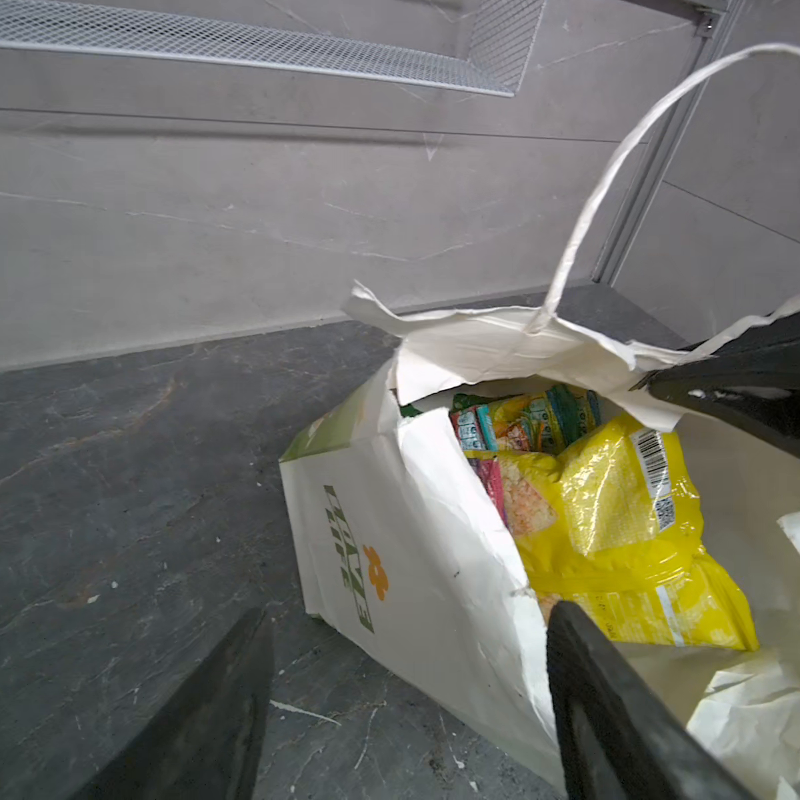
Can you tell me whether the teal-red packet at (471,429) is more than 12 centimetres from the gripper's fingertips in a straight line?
yes
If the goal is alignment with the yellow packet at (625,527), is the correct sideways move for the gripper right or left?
right
